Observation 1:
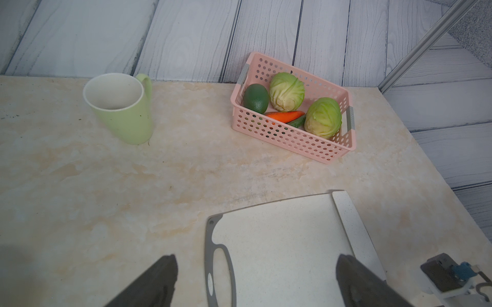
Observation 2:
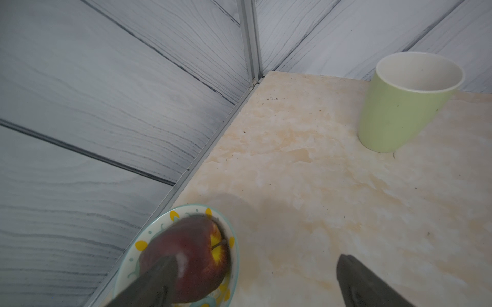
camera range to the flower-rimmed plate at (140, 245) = 17.0cm
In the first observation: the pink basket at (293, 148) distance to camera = 41.5cm
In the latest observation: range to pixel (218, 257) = 15.2cm
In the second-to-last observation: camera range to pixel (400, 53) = 58.7cm
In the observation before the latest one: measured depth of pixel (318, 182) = 40.6cm
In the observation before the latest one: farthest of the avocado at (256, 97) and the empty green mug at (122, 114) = the avocado
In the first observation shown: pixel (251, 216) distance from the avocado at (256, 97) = 24.9cm
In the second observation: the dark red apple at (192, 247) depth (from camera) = 14.2cm
